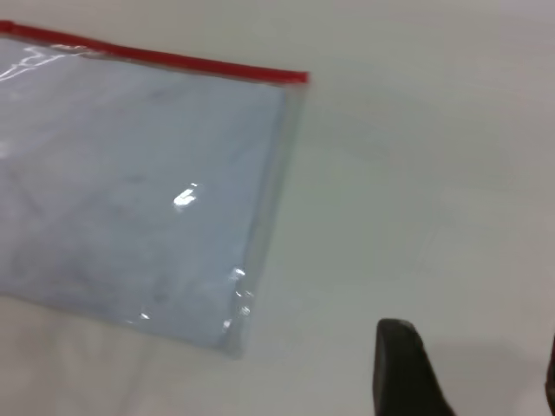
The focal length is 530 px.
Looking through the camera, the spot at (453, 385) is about 14.6 inches away.
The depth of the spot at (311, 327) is 15.5 inches.
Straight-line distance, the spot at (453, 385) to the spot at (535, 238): 4.8 inches.
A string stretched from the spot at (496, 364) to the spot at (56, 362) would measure 12.8 inches.
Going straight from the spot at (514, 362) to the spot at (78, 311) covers 12.9 inches.
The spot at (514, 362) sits 14.5 inches from the camera.
